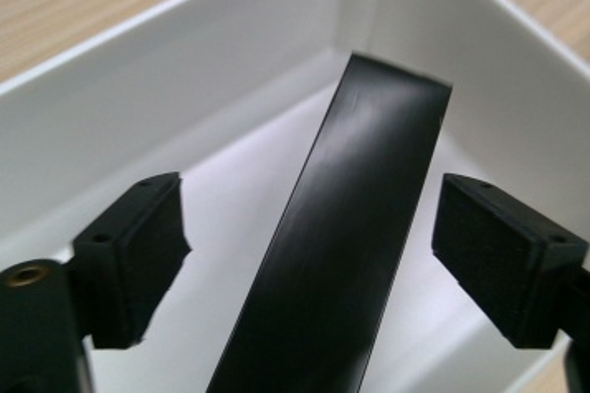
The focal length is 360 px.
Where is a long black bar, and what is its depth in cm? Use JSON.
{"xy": [304, 332], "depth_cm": 11.3}
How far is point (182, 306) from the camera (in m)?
0.18
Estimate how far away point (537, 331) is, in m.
0.07
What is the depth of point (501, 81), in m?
0.17
